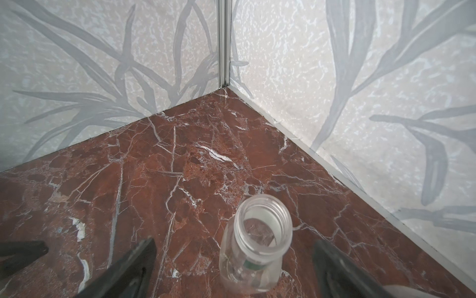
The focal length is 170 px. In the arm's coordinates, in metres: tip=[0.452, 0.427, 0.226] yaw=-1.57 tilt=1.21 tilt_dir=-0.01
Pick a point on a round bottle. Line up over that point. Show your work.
Round bottle: at (256, 239)
Going straight down, the gripper lands at: (229, 289)
Error right in the picture ≈ 0.017 m
Error up in the picture ≈ 0.009 m
Picture right, in the arm's axes = (cos(yaw), sin(yaw)) = (cos(-1.57), sin(-1.57)) = (0.001, -1.000)
Picture up, in the arm's axes = (-sin(yaw), cos(yaw)) = (1.000, 0.001)
Move = error right · picture right + error up · picture up = 0.017 · (0.001, -1.000) + 0.009 · (1.000, 0.001) = (0.009, -0.017) m
Goal = tip + move = (0.452, 0.427) + (0.009, -0.017) = (0.461, 0.410) m
Distance to move = √(0.009² + (-0.017)²) = 0.019 m
Already lined up (within 0.02 m)? 0.019 < 0.02, so yes
